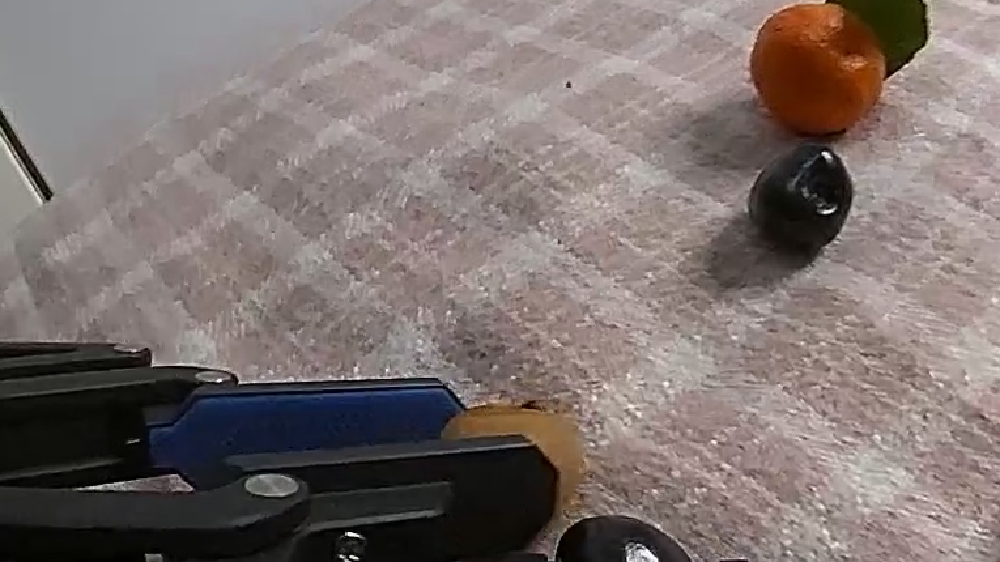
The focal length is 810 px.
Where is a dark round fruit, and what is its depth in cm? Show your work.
Pixel: (800, 199)
Endpoints: (774, 162), (833, 236)
Apparent size = √((833 - 774)² + (236 - 162)²) = 95 px
Physical size ≈ 2.2 cm
Distance from the camera = focal length · physical size / apparent size = 810 · 2.2 / 95 = 18.8 cm
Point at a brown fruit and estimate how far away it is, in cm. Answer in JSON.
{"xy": [561, 446], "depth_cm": 13.8}
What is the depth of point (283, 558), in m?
0.087
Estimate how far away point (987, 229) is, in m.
0.183
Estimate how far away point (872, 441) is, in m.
0.150
